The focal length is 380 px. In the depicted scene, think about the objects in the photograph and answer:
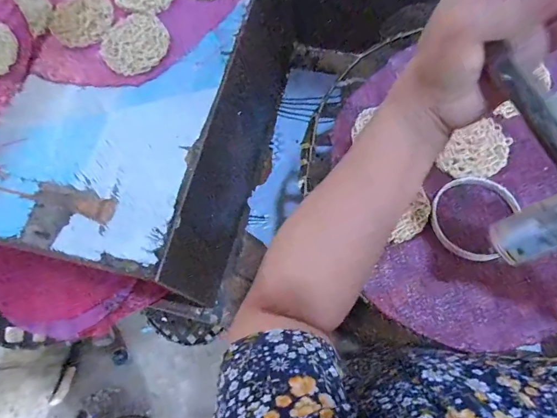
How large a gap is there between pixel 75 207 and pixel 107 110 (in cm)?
11.7

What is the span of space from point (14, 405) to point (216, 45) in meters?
1.24

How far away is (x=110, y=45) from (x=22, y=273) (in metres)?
0.41

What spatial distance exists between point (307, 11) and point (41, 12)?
1.394 ft

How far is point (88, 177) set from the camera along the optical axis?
409 mm

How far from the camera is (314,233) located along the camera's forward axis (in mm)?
288

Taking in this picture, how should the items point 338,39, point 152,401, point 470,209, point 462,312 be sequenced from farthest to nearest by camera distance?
point 152,401
point 338,39
point 470,209
point 462,312

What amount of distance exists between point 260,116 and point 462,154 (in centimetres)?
37.0

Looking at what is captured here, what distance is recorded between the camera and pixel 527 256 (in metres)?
0.26

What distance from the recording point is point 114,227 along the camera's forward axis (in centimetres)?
38.4

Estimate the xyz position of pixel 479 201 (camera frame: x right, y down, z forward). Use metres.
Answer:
(0.216, -0.006, 0.402)

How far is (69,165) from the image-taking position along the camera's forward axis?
0.41m

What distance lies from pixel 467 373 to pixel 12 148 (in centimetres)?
50.3

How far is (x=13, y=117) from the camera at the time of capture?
44.8 cm

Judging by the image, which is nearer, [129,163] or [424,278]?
[424,278]

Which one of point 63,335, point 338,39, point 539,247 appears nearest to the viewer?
point 539,247

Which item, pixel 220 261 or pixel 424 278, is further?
pixel 220 261

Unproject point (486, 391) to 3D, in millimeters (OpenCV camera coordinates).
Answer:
(149, 131, 255)

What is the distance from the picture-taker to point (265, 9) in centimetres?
68.2

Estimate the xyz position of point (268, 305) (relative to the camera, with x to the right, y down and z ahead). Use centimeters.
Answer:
(-0.7, 7.2, 27.4)

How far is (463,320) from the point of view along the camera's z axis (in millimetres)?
349

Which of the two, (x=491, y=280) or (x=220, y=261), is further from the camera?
(x=220, y=261)

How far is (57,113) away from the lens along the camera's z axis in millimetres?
444
